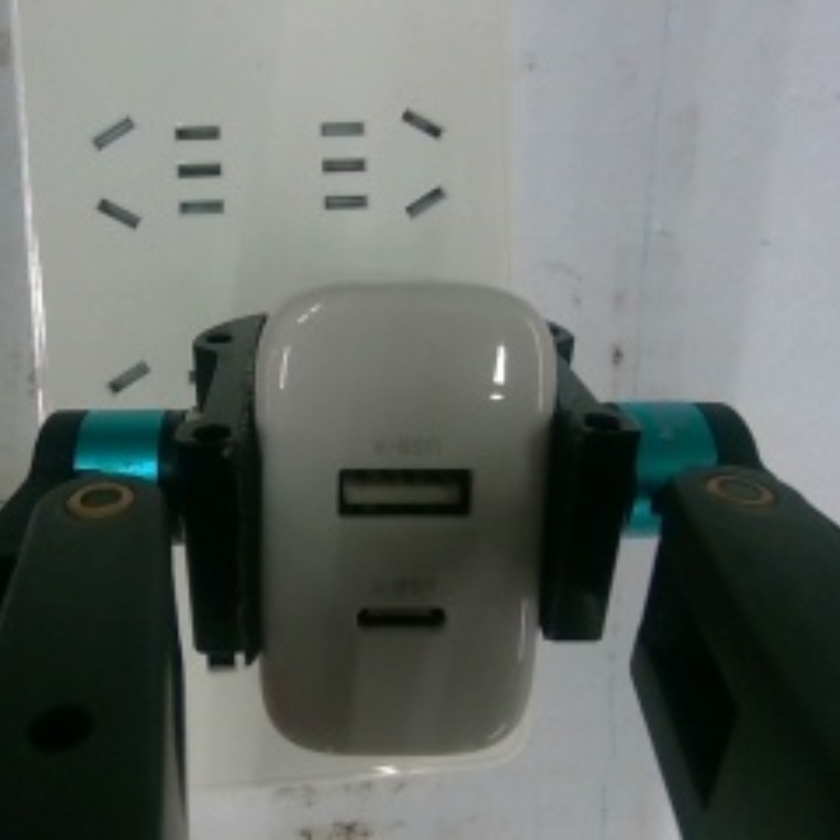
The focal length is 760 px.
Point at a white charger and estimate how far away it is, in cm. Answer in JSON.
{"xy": [404, 393], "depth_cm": 8.8}
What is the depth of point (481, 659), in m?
0.10
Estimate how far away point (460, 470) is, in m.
0.09
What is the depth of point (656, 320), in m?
0.17
